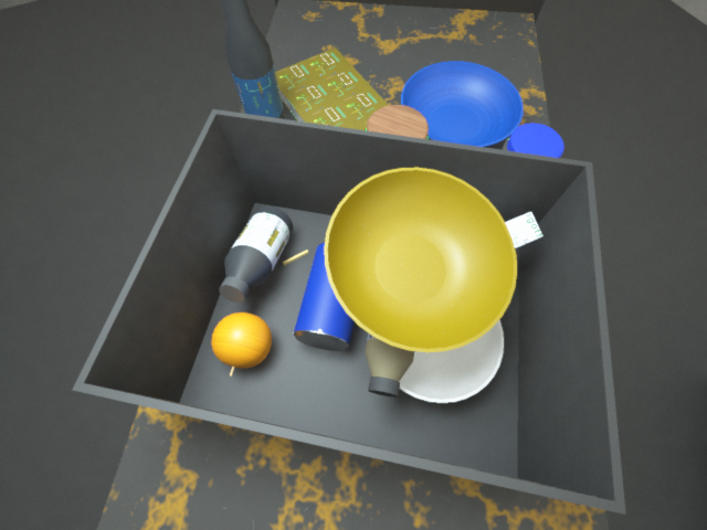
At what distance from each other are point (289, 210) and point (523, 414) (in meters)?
0.40

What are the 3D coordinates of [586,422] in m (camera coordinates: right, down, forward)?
(0.184, 0.125, 0.293)

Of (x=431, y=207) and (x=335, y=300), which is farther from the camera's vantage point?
(x=335, y=300)

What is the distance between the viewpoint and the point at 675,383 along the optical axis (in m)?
1.25

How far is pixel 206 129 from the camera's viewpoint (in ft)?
1.29

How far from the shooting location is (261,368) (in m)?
0.45

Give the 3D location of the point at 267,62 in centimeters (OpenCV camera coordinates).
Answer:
(-11.6, -27.4, 49.9)

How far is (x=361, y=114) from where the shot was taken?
60.0 centimetres

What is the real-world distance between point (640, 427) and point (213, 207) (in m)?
1.46

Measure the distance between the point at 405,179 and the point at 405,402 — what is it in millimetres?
254

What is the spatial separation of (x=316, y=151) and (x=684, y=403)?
4.950 ft

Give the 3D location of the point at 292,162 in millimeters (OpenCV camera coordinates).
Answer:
(-75, -125, 452)

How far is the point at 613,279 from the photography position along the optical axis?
1.42 metres

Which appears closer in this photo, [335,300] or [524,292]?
[335,300]

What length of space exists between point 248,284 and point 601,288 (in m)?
0.35

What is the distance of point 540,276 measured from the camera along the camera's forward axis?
0.43 meters

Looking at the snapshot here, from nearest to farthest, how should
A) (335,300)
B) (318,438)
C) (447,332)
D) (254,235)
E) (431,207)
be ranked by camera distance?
(318,438) → (447,332) → (431,207) → (335,300) → (254,235)

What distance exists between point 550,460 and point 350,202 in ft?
0.98

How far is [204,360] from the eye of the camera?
0.45 metres

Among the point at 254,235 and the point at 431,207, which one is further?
the point at 254,235

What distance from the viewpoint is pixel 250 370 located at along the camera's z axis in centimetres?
44.8

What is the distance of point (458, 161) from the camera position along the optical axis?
15.53 inches

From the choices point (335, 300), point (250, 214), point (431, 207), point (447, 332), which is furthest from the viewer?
point (250, 214)
